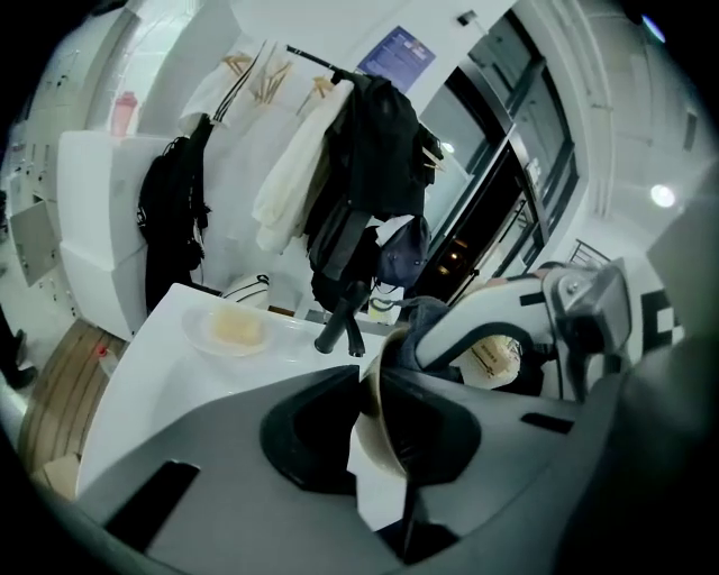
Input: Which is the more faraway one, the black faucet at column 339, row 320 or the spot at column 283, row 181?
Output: The spot at column 283, row 181 is the farther one.
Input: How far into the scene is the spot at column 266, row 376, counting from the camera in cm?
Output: The camera is 23.8 cm from the spot at column 266, row 376.
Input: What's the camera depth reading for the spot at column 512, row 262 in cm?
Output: The depth is 222.1 cm.
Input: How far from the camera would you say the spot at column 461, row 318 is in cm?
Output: Somewhere near 9.2 cm.
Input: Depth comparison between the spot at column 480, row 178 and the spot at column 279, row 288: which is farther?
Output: That would be the spot at column 480, row 178.
